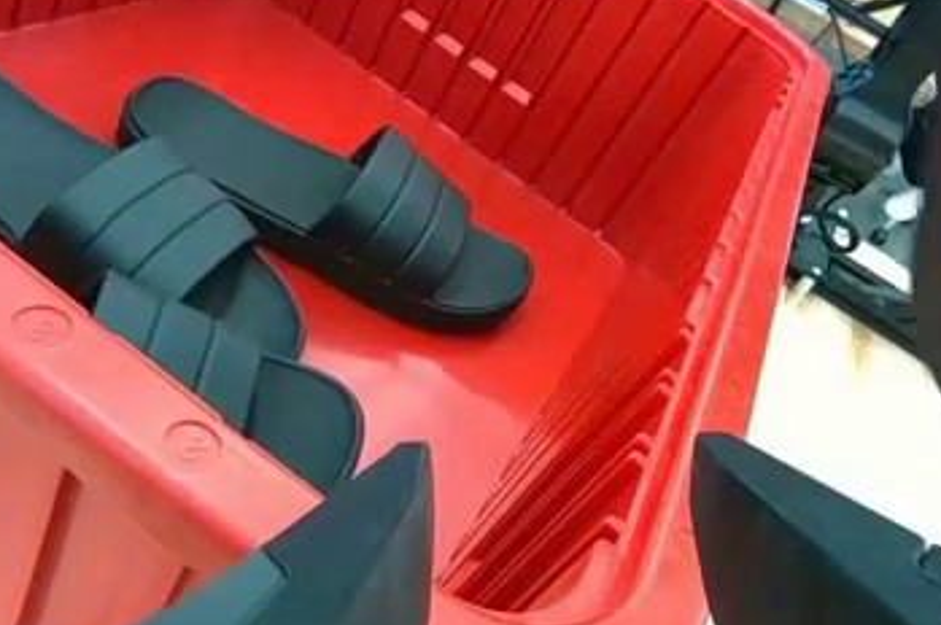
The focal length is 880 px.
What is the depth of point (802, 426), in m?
0.633
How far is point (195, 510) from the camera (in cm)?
13.4
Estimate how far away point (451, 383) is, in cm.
50.3
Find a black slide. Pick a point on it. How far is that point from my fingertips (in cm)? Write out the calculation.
Where the fingertips would meet: pixel (572, 479), depth ≈ 11.0 cm
Black slide: pixel (362, 214), depth ≈ 48.9 cm
Ahead = object depth - fingertip depth = 48.9 - 11.0 = 37.9 cm
Right of the fingertips ≈ -8.2 cm
Down from the fingertips ≈ -8.2 cm
Distance = √(ahead² + right² + down²) = √(37.9² + (-8.2)² + (-8.2)²) = 39.6 cm
